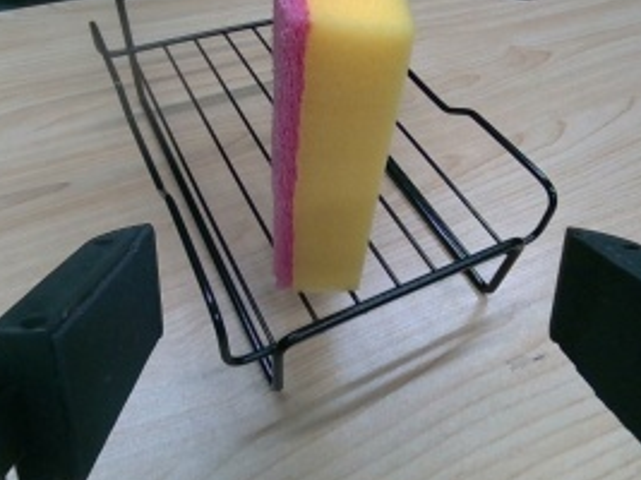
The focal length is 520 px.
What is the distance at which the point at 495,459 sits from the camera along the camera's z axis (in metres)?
0.201

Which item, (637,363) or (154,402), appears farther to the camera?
(154,402)

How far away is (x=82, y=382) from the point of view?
70 mm

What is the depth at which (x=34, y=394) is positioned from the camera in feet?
0.215

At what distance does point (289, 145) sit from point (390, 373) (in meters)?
0.120

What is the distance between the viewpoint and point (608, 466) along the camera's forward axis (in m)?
0.204

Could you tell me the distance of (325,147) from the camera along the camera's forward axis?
13.5cm

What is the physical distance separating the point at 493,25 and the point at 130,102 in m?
0.268

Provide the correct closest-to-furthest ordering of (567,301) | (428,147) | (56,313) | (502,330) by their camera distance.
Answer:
(56,313)
(567,301)
(502,330)
(428,147)

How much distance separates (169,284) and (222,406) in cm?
6.1

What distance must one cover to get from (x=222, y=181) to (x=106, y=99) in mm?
94

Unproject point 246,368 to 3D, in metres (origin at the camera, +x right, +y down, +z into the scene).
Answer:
(-0.030, 0.052, 0.212)

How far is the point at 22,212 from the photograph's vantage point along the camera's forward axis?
0.805ft

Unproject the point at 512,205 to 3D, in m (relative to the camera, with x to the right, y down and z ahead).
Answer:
(0.102, -0.019, 0.280)

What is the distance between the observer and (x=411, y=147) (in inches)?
11.77

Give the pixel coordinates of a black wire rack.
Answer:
(445,193)

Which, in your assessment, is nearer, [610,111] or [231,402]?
[231,402]

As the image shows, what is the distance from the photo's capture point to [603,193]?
292 mm
